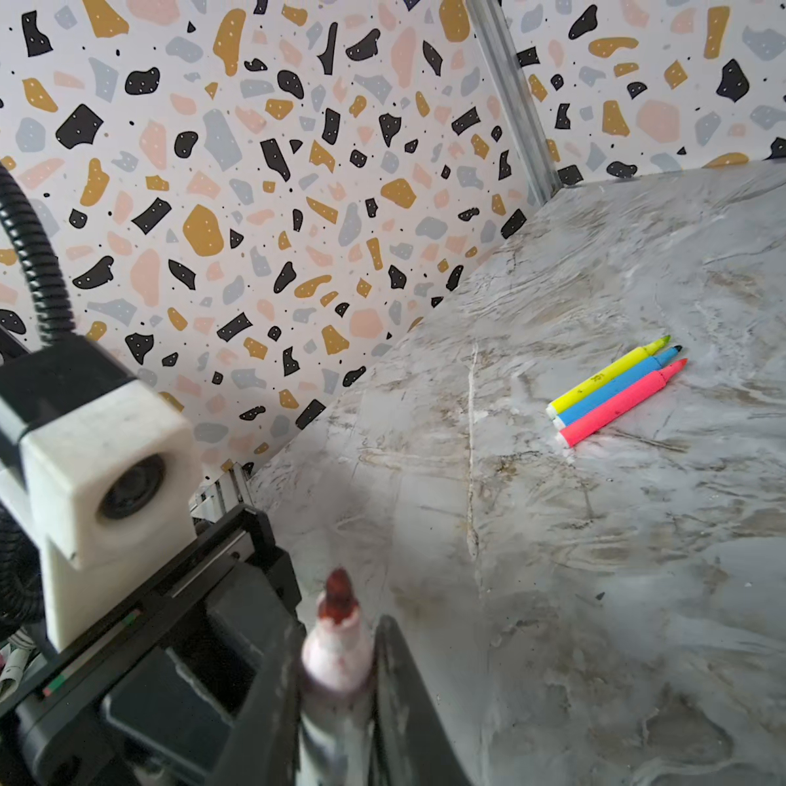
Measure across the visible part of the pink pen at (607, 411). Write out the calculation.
Physical span ≈ 12.0 cm
Edges: (564, 440), (687, 360)
Apparent span = √((687 − 564)² + (440 − 360)²) = 147 px
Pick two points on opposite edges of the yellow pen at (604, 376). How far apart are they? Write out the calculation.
Physical span ≈ 12.6 cm
Edges: (548, 413), (668, 335)
Apparent span = √((668 − 548)² + (413 − 335)²) = 143 px
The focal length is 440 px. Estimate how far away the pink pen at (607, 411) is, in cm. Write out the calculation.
Depth = focal length × physical span ÷ apparent span = 440 × 12.0 ÷ 147 = 35.9 cm
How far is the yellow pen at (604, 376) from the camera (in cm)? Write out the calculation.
Depth = focal length × physical span ÷ apparent span = 440 × 12.6 ÷ 143 = 38.8 cm
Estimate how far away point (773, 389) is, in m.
0.325
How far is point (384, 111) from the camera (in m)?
0.692
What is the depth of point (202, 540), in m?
0.168
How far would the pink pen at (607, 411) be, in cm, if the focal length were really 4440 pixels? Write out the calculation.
Depth = focal length × physical span ÷ apparent span = 4440 × 12.0 ÷ 147 = 362.4 cm
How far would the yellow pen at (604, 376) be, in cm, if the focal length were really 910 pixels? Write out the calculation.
Depth = focal length × physical span ÷ apparent span = 910 × 12.6 ÷ 143 = 80.2 cm
